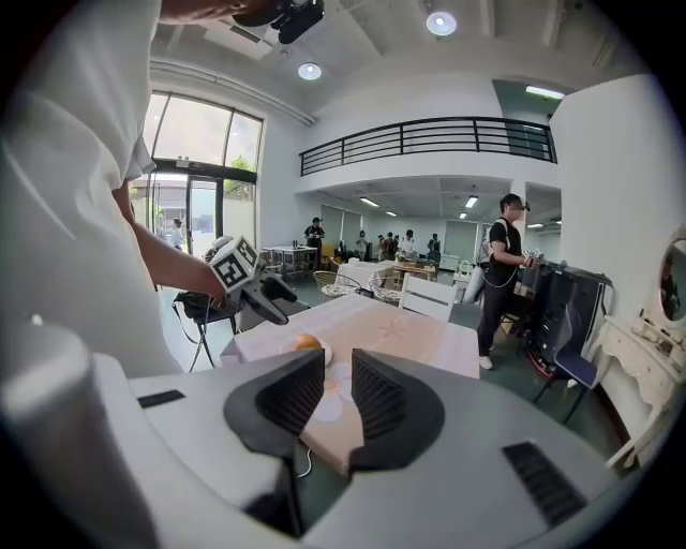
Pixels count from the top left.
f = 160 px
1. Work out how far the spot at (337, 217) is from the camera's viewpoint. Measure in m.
6.03 m
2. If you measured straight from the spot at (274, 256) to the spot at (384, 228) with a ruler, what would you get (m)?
4.36 m
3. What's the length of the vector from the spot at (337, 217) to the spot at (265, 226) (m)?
2.85 m
